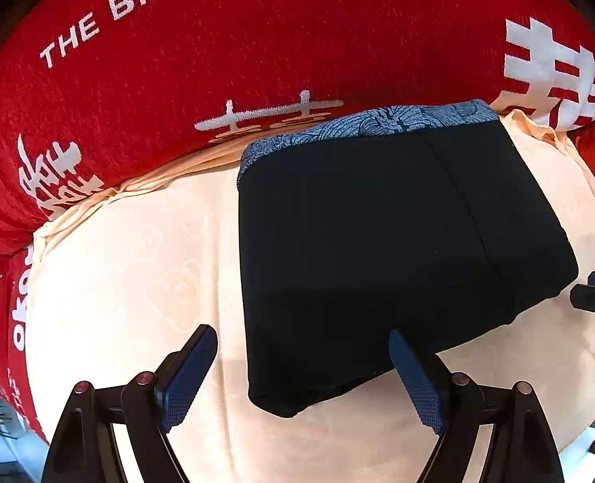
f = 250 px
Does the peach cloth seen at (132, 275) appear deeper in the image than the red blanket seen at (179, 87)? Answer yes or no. Yes.
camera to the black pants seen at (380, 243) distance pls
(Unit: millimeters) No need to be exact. 160 millimeters.
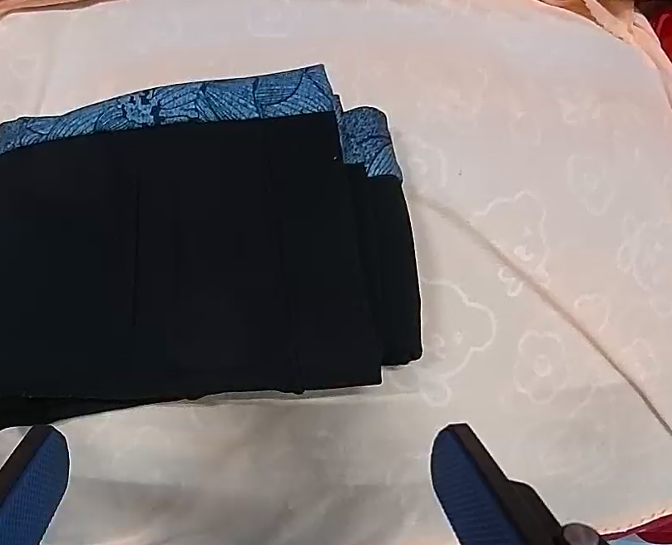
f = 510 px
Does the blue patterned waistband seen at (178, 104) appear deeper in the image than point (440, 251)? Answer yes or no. No.
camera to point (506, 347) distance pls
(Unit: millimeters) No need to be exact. 357 millimeters.
